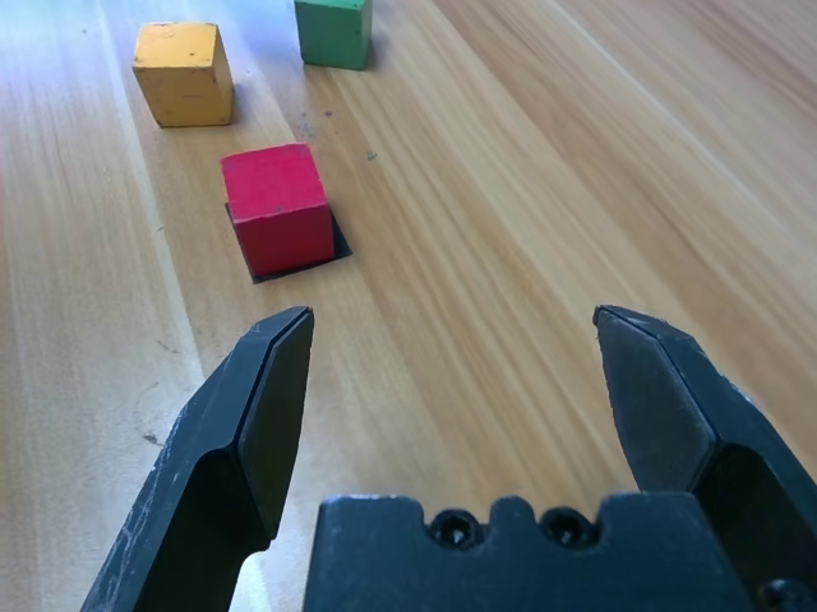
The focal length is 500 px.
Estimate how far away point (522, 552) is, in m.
0.057
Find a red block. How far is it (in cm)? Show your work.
Pixel: (277, 205)
Opposite edges: (260, 150), (298, 269)
Span in pixels = sqrt((298 - 260)^2 + (269 - 150)^2) = 125 px
Actual span: about 5.6 cm
Distance = focal length * actual span / span in pixels = 500 * 5.6 / 125 = 22.4 cm
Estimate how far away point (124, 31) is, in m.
0.322
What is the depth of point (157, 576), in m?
0.063
